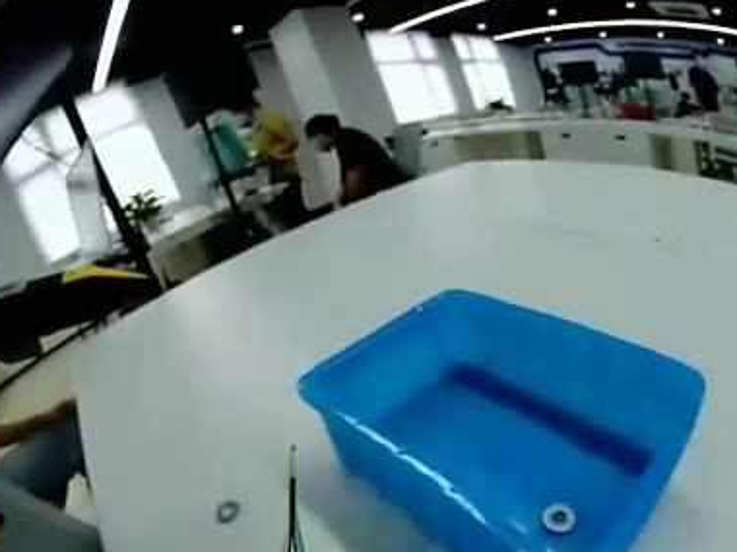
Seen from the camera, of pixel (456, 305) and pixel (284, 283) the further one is pixel (284, 283).
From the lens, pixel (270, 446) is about 0.236m away.
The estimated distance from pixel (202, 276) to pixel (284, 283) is 0.277m.
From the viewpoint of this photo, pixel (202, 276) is 0.729m away.
